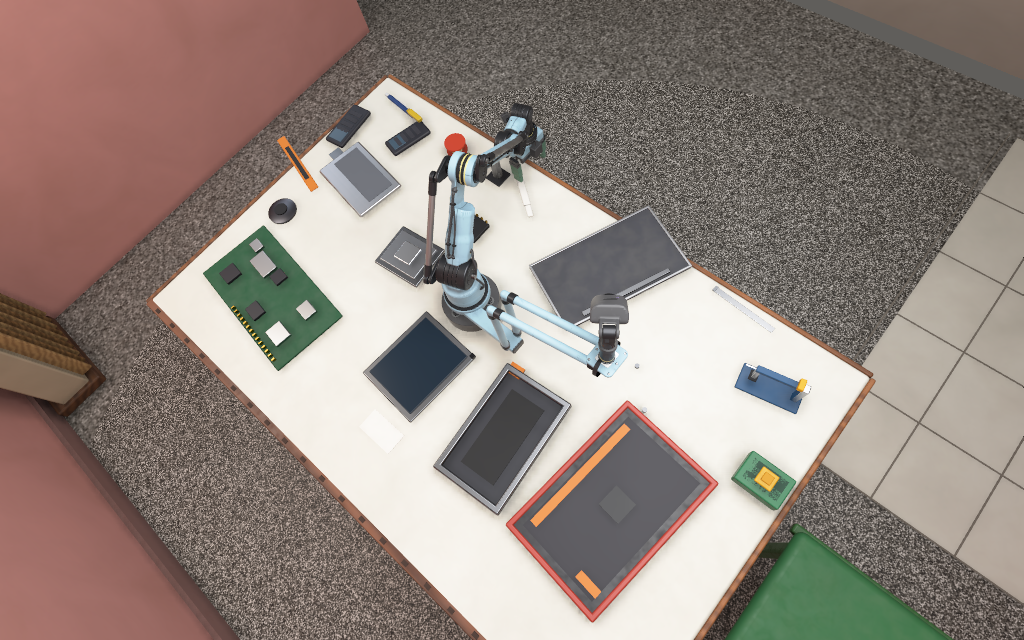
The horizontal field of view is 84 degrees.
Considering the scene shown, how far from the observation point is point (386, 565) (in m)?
2.037

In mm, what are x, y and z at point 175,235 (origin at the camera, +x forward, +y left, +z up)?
(2708, 1614, 405)

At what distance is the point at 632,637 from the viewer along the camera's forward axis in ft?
3.991

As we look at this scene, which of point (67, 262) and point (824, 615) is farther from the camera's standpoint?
point (67, 262)

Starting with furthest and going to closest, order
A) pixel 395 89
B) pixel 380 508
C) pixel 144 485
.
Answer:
pixel 144 485
pixel 395 89
pixel 380 508

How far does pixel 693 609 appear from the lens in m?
1.221

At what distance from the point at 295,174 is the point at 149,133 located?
3.810 feet

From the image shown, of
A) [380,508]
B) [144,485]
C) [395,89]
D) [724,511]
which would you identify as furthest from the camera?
[144,485]

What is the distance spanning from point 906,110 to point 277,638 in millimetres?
3288

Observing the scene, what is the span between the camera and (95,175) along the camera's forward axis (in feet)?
7.840

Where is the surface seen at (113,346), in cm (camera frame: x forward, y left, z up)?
(252.3, 178.2, -11.8)

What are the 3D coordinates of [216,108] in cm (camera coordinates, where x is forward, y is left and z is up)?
(263.1, 137.8, 98.6)

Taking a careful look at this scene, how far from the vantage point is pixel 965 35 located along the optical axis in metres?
2.451

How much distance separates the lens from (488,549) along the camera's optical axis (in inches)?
51.90

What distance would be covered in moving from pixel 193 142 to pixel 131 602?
1946 mm

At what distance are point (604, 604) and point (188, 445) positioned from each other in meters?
1.866

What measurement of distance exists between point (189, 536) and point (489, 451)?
150.3 centimetres

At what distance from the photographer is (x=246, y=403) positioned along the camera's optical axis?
60.33 inches

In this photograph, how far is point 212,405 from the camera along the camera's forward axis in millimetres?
2356

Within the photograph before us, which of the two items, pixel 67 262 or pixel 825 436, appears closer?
pixel 825 436

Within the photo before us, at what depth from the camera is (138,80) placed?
2305mm

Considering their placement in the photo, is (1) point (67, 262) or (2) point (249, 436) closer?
(2) point (249, 436)

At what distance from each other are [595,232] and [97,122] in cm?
210.6
